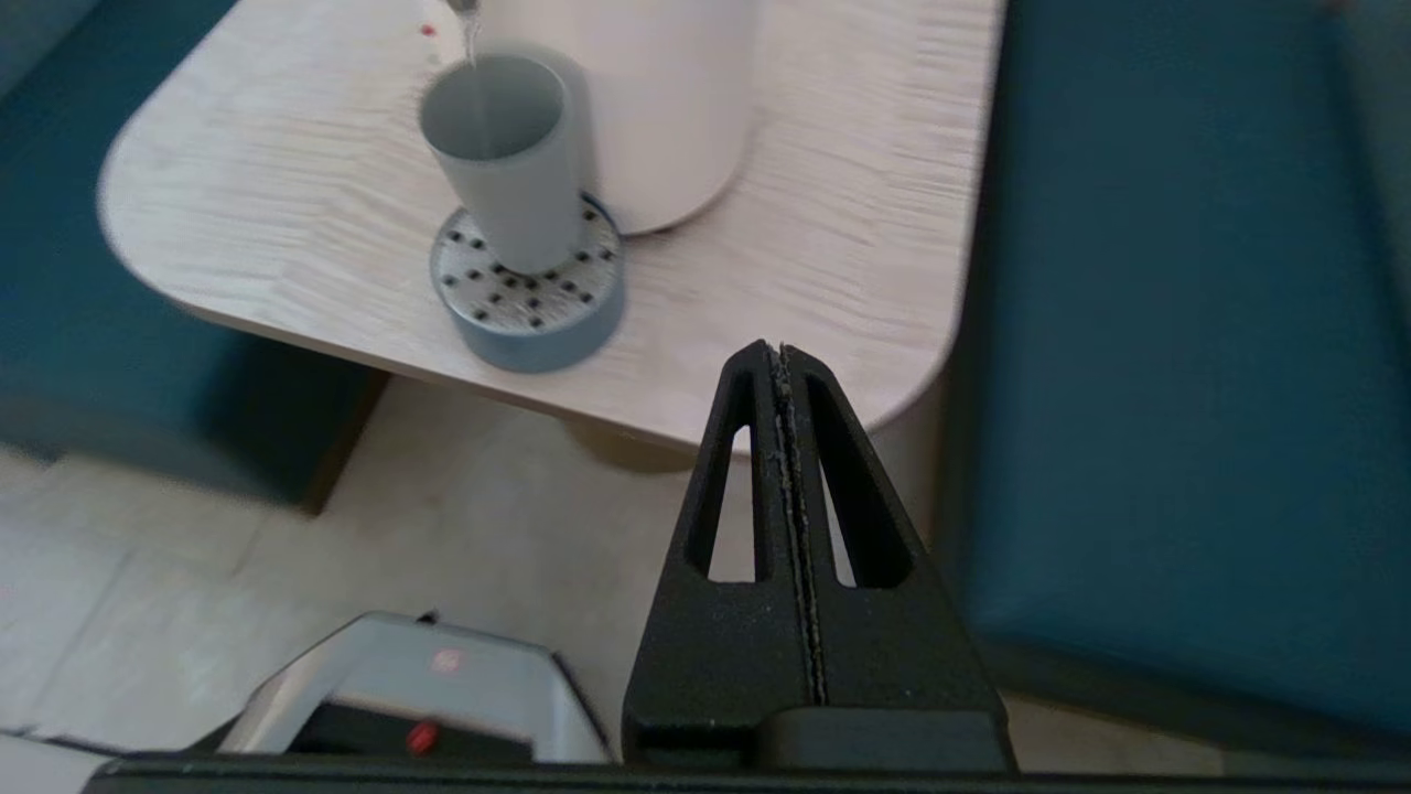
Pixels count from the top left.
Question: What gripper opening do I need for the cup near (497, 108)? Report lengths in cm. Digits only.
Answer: 7.0

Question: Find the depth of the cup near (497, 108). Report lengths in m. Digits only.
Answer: 0.382

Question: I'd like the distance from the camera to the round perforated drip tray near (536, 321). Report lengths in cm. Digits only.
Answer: 42.1

